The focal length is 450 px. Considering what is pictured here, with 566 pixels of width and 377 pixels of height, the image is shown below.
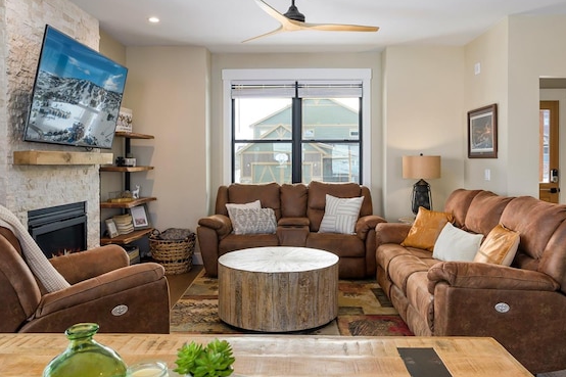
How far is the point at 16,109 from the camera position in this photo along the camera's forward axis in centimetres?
315

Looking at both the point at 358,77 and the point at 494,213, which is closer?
the point at 494,213

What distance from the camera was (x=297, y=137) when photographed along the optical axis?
5.88 m

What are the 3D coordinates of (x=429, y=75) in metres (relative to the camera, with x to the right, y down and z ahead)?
(1.79, -1.38, 5.46)

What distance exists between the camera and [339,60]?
5.74 meters

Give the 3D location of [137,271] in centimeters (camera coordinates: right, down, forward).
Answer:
(-78, 44, 238)

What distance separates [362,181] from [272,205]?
1.29m

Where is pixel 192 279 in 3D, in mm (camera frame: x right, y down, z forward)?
(-970, 974, 4762)

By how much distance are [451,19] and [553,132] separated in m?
2.76

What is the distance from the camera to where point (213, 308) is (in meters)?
3.74

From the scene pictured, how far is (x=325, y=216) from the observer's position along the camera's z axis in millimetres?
5139

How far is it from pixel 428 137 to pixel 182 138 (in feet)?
9.90

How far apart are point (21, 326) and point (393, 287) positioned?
8.67ft

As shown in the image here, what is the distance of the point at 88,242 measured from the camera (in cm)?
422

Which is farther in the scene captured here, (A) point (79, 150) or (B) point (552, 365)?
(A) point (79, 150)

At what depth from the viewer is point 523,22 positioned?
14.1 feet

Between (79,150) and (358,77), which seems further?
(358,77)

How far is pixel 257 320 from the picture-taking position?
311 cm

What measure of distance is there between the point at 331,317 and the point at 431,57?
3638 millimetres

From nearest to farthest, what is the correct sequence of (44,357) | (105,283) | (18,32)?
1. (44,357)
2. (105,283)
3. (18,32)

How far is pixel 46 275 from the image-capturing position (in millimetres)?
2229

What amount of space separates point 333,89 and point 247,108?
115 centimetres

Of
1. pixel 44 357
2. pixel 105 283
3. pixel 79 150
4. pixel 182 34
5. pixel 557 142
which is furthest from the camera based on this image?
pixel 557 142
